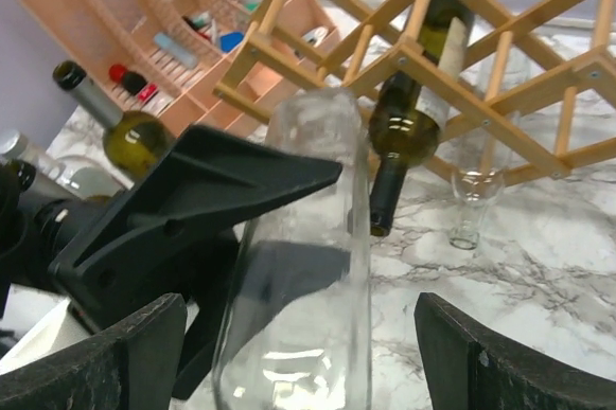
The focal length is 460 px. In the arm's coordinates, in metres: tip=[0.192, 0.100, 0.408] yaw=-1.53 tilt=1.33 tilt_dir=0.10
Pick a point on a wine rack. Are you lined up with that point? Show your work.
Wine rack: at (595, 70)
Where the gripper would land if lowered vertically: (329, 330)
Error right in the picture ~ 0.183 m
Error up in the picture ~ 0.219 m
Picture right, in the arm's axes = (cos(yaw), sin(yaw)) = (cos(-1.53), sin(-1.53)) = (0.041, -0.999)
Picture up, in the arm's axes = (-sin(yaw), cos(yaw)) = (0.999, 0.041)
Move = error right * picture right + error up * picture up = 0.183 * (0.041, -0.999) + 0.219 * (0.999, 0.041) = (0.226, -0.174) m
New position = tip + move = (0.192, 0.100) + (0.226, -0.174) = (0.418, -0.074) m
Distance to move = sqrt(0.226**2 + (-0.174)**2) = 0.285 m
Lined up (within 0.02 m)? 0.285 >= 0.02, so no
